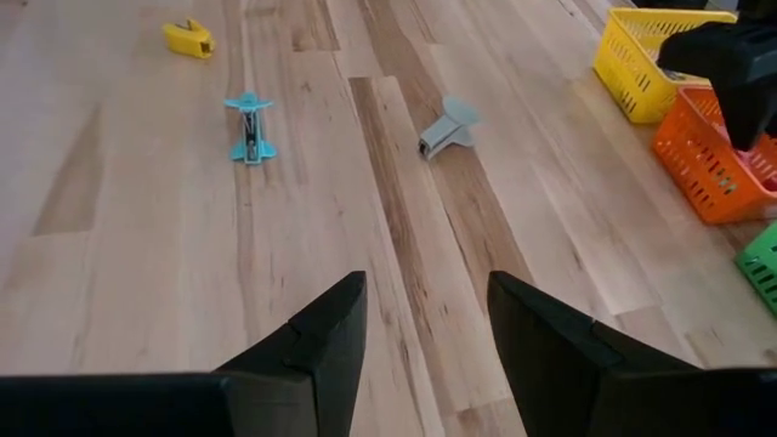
### To slide the orange basket seen at (x=721, y=181) toward the centre of the photo, which side of it should you push on, right or left?
right

### If I push the yellow basket seen at (x=644, y=90) from its right side, will it move away from the centre or toward the centre of the photo?
toward the centre

